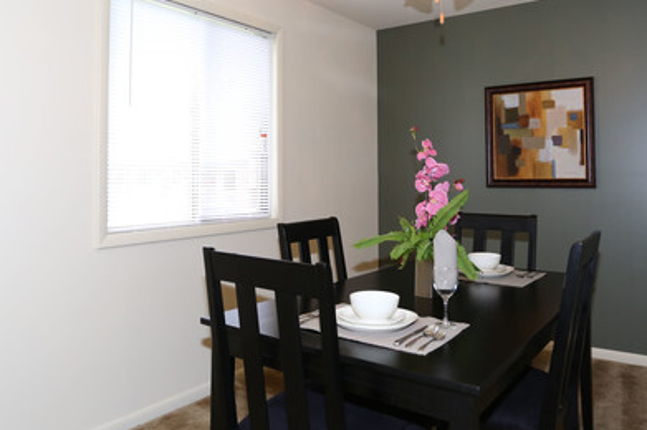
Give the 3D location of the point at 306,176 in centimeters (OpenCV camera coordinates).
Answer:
(-12, -29, 387)

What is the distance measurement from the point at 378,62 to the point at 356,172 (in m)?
1.04

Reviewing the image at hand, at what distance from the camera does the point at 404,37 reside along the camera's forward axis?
4439 millimetres

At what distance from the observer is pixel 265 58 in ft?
11.5

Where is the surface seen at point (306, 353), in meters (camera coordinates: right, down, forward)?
(-0.04, 0.37, 1.53)

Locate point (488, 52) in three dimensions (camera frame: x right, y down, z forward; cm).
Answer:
(127, -125, 401)

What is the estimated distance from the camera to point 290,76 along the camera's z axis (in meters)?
3.68

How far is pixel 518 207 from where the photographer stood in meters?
3.96

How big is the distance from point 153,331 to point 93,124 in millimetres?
1113

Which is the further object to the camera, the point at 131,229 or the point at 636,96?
the point at 636,96

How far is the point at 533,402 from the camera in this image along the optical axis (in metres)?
1.90

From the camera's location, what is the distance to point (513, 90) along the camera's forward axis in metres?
3.88

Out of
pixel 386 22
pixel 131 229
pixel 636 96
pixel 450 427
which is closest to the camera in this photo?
pixel 450 427

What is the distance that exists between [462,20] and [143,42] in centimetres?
252

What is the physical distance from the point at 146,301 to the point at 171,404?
1.88ft

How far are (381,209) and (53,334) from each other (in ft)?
9.29

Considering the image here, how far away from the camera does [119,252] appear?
2727 millimetres

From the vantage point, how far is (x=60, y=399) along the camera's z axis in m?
2.51

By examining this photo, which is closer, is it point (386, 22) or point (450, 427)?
point (450, 427)

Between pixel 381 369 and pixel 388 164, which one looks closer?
pixel 381 369

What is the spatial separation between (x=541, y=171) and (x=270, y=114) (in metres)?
1.96

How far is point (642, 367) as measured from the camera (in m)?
3.53

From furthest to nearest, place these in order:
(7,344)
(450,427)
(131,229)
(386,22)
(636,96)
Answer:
(386,22) → (636,96) → (131,229) → (7,344) → (450,427)
